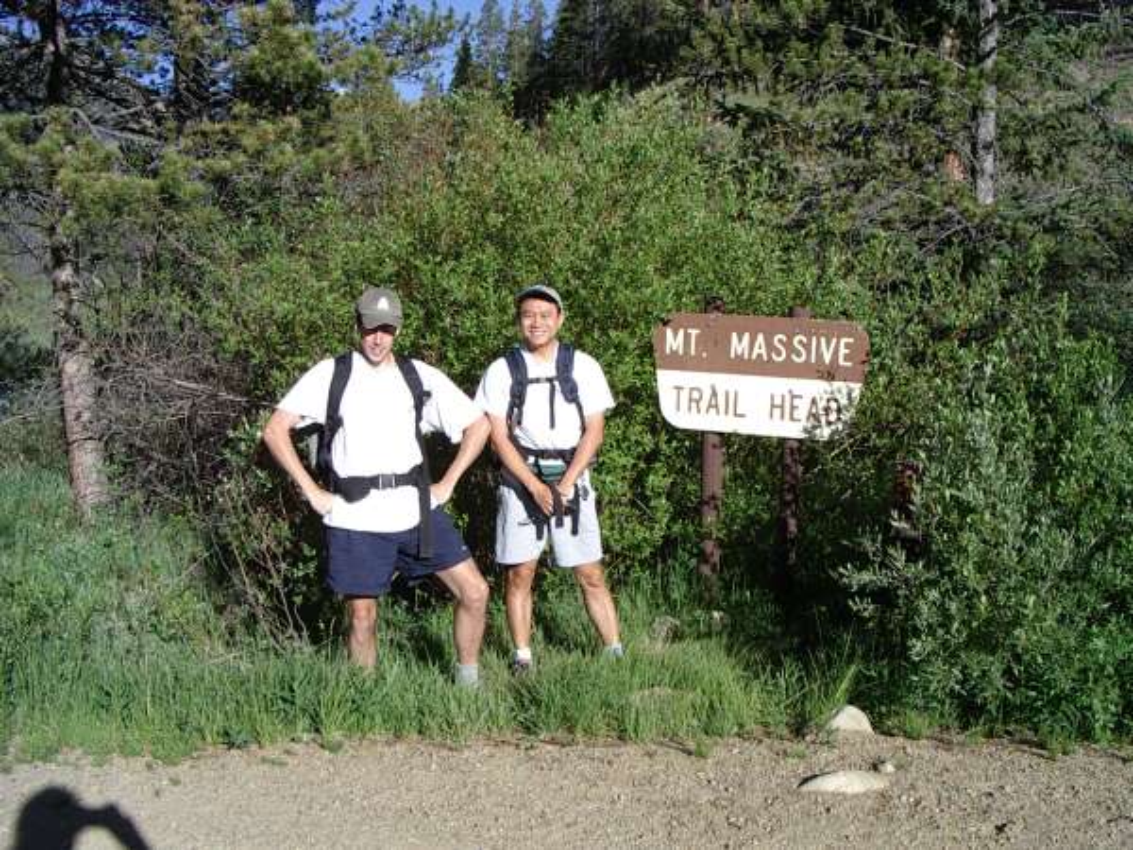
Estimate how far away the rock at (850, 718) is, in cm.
490.0
